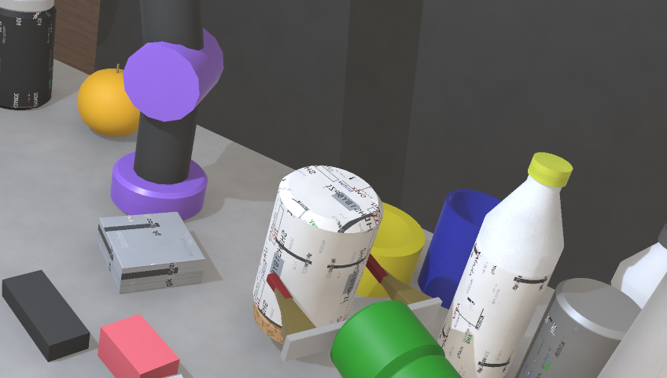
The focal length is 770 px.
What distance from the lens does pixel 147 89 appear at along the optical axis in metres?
0.687

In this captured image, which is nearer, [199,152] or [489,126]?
[199,152]

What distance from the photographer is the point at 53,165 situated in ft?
2.609

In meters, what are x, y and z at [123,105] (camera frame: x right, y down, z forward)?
(-0.229, -0.091, 0.836)

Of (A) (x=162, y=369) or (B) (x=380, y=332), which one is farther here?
(A) (x=162, y=369)

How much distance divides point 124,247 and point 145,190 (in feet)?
0.292

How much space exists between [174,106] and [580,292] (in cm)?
38.2

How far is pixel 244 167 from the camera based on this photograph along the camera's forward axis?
0.887m

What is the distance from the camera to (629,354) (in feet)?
1.209

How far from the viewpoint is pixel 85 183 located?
78.0 cm

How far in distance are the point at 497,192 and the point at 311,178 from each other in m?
0.570

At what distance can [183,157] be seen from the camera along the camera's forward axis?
2.436 ft

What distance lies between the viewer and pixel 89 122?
33.32 inches

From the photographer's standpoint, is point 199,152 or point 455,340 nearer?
point 455,340

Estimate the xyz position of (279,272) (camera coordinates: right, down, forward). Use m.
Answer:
(-0.041, 0.062, 0.576)

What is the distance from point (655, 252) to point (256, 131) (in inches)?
29.30

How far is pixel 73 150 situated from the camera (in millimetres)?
832
